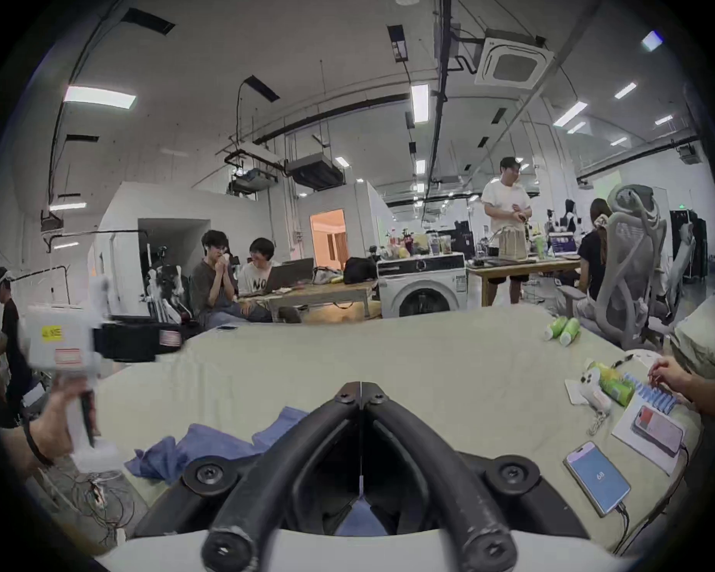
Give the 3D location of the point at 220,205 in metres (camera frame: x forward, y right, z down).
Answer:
(4.674, -3.492, -2.067)

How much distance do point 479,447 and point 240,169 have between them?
21.820 ft

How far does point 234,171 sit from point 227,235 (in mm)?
2007

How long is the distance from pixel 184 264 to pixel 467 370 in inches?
250.09

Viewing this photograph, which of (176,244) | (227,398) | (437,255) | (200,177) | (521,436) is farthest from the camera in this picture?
(200,177)

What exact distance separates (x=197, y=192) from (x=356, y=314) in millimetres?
5001

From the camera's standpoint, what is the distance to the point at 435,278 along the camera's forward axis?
4.411 feet

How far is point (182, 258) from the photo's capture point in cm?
455.0

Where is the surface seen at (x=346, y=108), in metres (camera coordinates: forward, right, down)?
(3.134, -0.200, -3.237)

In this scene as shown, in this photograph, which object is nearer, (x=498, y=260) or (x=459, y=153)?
(x=498, y=260)

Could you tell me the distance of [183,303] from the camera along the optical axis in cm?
263.9

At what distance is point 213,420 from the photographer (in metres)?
0.399

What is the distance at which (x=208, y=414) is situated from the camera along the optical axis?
422 millimetres

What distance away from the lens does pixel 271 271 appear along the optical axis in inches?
56.36

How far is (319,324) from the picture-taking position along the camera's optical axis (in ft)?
4.006

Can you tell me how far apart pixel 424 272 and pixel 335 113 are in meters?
3.719

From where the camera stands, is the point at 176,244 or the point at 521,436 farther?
the point at 176,244

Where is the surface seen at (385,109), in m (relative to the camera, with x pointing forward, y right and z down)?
(5.026, 0.812, -5.156)

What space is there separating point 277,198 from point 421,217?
5.199 metres

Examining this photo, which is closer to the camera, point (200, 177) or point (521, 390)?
point (521, 390)

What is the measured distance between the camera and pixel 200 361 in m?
0.746

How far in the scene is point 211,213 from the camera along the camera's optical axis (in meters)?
4.399

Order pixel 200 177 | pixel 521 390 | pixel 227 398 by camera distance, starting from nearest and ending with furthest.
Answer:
1. pixel 521 390
2. pixel 227 398
3. pixel 200 177
